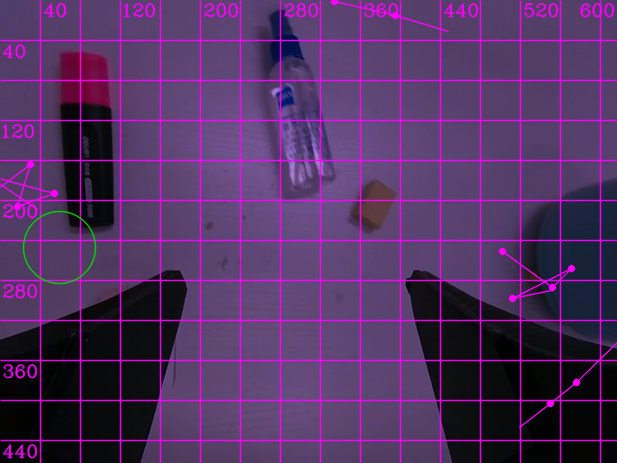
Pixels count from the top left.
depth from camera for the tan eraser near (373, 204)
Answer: Estimated at 29.0 cm.
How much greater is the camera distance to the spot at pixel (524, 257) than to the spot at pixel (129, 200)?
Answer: The spot at pixel (524, 257) is 11.8 cm farther back.
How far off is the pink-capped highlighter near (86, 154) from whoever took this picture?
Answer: Around 22.0 cm.
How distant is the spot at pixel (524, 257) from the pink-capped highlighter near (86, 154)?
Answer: I'd say 36.9 cm.
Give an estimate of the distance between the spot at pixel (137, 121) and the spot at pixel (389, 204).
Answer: My estimate is 18.9 cm.
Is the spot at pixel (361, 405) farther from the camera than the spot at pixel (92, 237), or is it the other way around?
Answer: The spot at pixel (361, 405) sits farther back.
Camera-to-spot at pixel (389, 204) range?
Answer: I'd estimate 29.5 cm.
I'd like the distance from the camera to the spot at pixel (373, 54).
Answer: Roughly 31.6 cm from the viewpoint.
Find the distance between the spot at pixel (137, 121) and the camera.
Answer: The camera is 24.4 cm from the spot at pixel (137, 121).
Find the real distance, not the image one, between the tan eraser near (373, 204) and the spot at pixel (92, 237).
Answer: About 19.4 cm, straight-line.
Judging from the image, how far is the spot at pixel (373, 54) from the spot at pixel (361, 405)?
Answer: About 28.3 cm apart.
